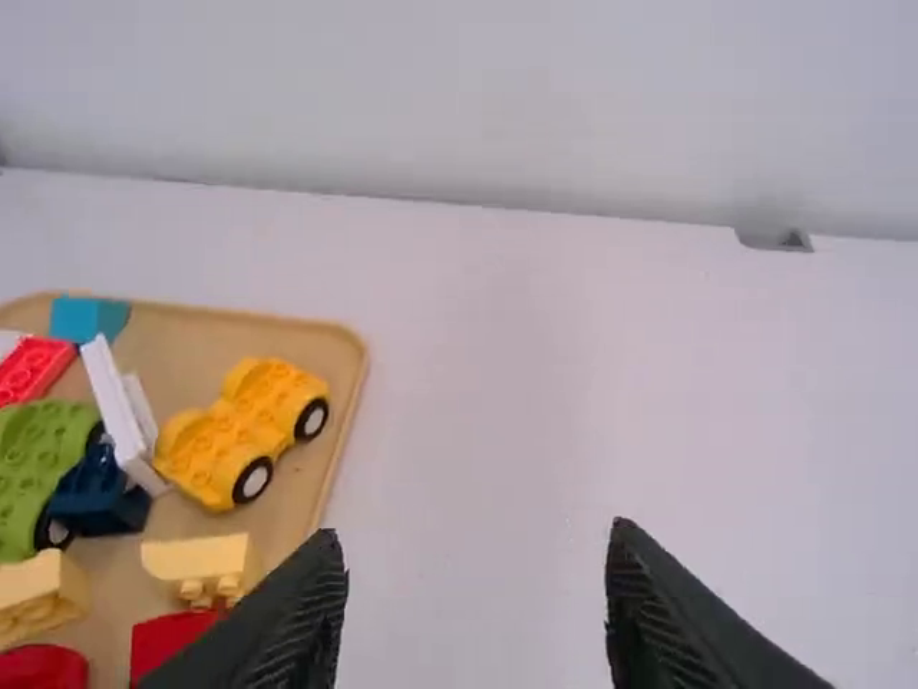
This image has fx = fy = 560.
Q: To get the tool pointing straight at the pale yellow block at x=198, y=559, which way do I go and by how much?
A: Left 0.13 metres, down 0.13 metres
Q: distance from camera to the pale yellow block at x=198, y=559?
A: Approximately 0.25 metres
